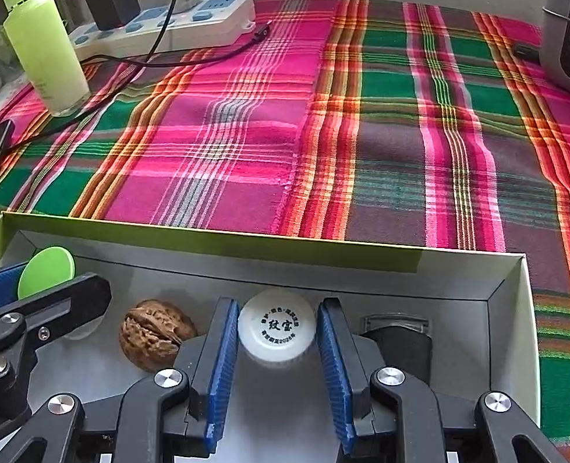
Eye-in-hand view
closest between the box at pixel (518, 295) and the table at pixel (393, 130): the box
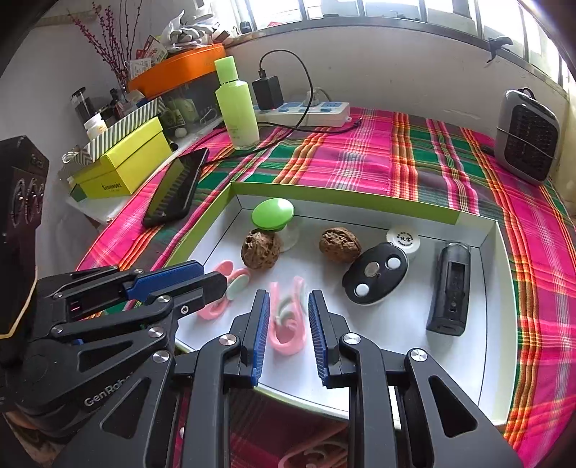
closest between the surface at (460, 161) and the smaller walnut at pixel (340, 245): the smaller walnut at pixel (340, 245)
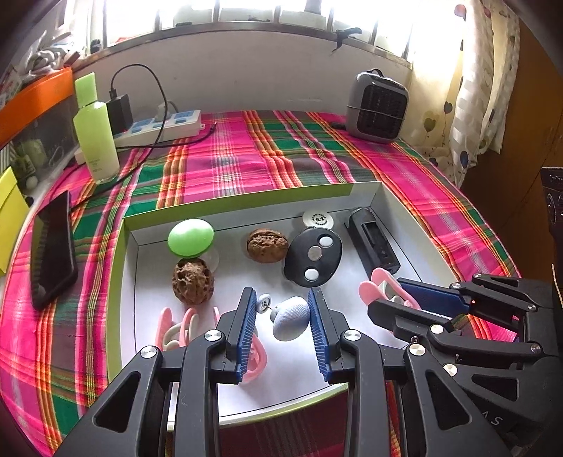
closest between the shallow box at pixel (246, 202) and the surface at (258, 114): the shallow box at pixel (246, 202)
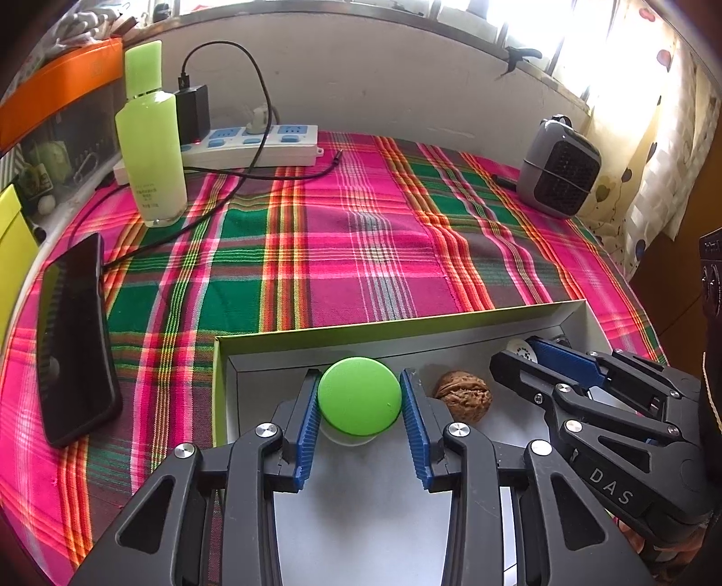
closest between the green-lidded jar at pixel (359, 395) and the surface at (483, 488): the surface at (483, 488)
